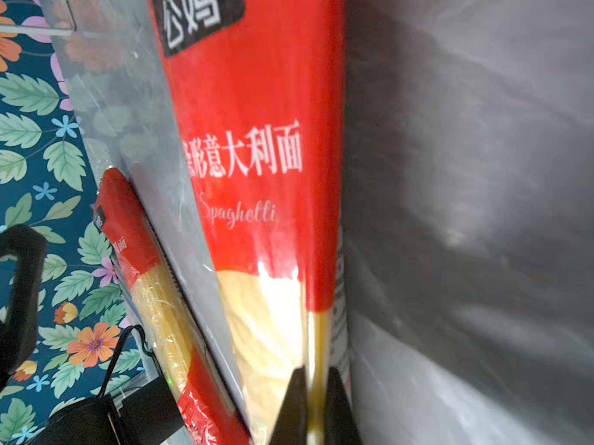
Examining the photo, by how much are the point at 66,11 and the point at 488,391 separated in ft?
1.355

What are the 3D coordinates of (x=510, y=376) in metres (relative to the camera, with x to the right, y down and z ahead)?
(0.058, 0.039, 0.076)

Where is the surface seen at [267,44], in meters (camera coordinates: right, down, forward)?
(-0.006, -0.037, 0.064)

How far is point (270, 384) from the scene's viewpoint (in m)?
0.113

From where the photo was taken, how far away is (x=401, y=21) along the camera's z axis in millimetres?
68

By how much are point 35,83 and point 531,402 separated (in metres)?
0.630

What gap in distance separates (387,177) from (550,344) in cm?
5.5

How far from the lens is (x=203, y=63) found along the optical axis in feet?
0.259

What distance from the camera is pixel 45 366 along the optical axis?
56.2cm

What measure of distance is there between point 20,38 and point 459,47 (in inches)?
23.44

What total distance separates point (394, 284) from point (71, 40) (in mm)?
399

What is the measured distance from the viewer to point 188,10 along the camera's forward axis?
0.254 feet

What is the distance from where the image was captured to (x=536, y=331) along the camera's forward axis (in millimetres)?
68

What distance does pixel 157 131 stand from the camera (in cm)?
21.0

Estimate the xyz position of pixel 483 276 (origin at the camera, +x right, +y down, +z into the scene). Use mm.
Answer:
(49, 13, 73)

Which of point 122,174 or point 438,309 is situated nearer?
point 438,309

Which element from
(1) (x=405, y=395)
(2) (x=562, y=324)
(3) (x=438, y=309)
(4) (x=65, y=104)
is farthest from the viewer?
(4) (x=65, y=104)

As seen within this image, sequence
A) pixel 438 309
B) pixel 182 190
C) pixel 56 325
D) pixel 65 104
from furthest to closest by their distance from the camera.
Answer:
1. pixel 56 325
2. pixel 65 104
3. pixel 182 190
4. pixel 438 309

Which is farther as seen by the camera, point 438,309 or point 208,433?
point 208,433

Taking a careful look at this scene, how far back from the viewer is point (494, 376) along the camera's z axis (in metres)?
0.079

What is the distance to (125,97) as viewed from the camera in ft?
0.785
